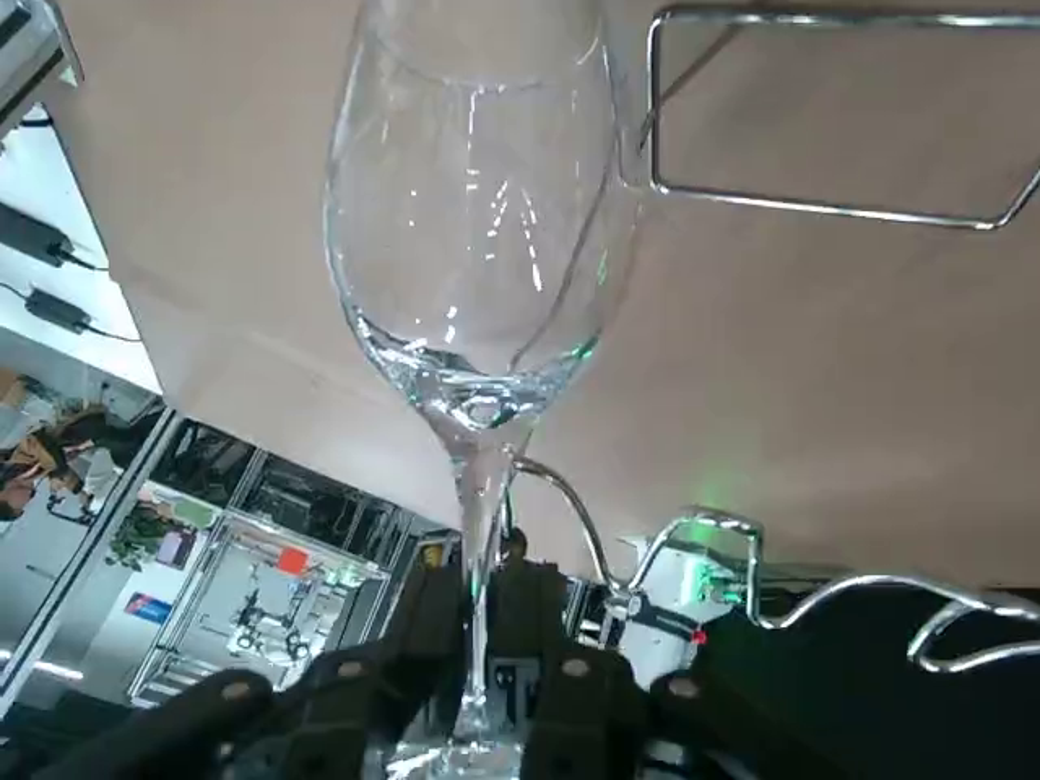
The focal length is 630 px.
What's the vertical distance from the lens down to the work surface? ~300 mm
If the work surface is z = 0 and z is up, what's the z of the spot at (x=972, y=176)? ~0 mm
